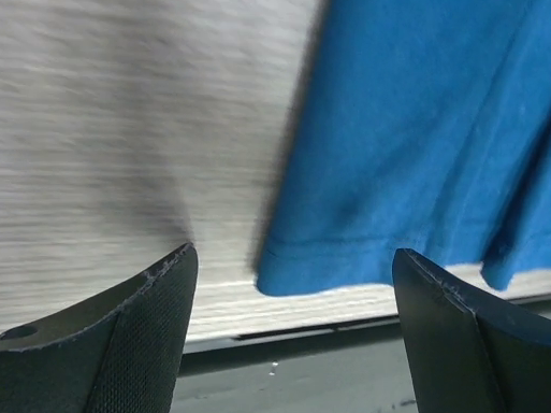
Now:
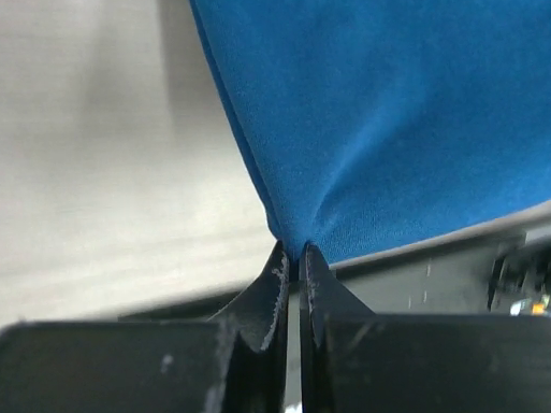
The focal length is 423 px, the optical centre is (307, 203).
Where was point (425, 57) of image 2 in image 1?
out of view
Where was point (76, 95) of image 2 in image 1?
[297, 55]
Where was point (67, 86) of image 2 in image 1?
[289, 41]
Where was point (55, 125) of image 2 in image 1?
[259, 92]
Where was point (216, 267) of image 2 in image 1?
[371, 291]
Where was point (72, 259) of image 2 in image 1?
[226, 266]
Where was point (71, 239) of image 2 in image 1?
[232, 241]
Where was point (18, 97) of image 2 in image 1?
[228, 46]
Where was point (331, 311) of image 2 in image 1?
on the gripper
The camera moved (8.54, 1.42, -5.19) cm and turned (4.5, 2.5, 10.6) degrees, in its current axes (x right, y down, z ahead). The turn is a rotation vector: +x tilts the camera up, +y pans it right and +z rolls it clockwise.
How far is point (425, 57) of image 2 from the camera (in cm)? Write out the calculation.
Same point in image 1: out of view, so can't triangulate
Estimated depth ≈ 22.6 cm
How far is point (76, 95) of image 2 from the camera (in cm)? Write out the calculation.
Same point in image 1: (297, 55)
Lens distortion: small
Corrected for the turn = (297, 55) rotated by (-4.5, -2.5, -10.6) degrees = (256, 97)
Parallax in x = 256 - 76 = 180 px
Pixels from centre = 256 - 307 = -51 px
Depth = (focal length * move right - pixels from centre * move ahead) / parallax = (423 * 8.54 - (-51) * (-5.19)) / 180 = (3612.42 - 264.69) / 180 = 3347.73 / 180 = 18.6 cm
